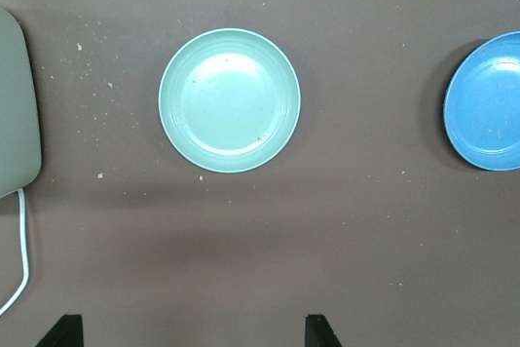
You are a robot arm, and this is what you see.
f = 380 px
Relative to the blue plate at (485, 109), is the camera's pointing error a rightward one?
=> no
Which vertical line of a 3x3 composition grid lies farther from the blue plate at (485, 109): left or right?
=> left
